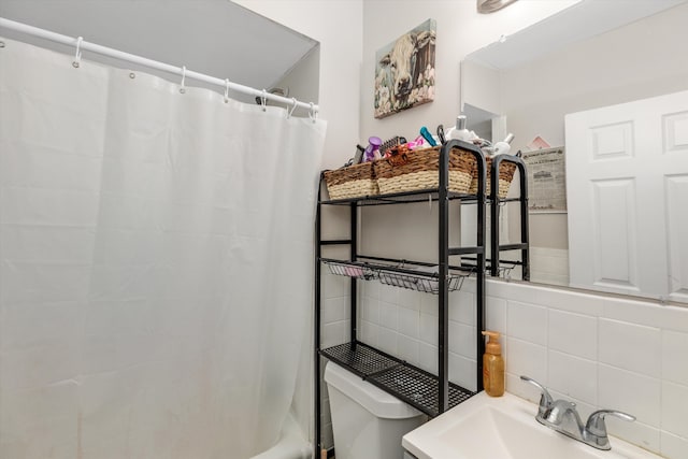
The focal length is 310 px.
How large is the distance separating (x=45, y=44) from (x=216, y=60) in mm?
712

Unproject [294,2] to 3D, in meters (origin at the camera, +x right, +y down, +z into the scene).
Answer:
(-0.22, -1.00, 1.36)

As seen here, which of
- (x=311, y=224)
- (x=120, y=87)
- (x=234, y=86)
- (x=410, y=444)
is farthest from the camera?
(x=311, y=224)

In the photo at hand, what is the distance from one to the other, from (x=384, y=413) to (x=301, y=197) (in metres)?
0.85

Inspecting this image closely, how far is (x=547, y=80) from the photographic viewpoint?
35.5 inches

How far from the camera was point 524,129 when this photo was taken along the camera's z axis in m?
0.95

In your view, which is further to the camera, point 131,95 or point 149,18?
point 149,18

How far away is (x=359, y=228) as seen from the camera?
1550 millimetres

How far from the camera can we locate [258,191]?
1.20 metres

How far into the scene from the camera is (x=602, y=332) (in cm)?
77

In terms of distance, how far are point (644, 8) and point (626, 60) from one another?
0.12 metres

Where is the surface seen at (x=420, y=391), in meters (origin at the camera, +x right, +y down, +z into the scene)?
(0.26, 0.55, 1.05)

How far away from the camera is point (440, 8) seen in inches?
47.3

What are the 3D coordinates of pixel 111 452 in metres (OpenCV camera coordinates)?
(-0.73, 0.70, 0.98)

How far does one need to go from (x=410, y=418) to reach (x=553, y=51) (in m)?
1.22

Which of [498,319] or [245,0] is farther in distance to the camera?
[245,0]

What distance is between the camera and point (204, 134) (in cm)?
108

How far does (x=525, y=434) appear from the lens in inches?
31.3

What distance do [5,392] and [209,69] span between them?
160 cm

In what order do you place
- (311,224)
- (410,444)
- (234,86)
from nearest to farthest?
(410,444)
(234,86)
(311,224)

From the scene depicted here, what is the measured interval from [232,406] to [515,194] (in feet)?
4.14

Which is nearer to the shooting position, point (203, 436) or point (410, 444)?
point (410, 444)

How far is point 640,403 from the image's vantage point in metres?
0.72
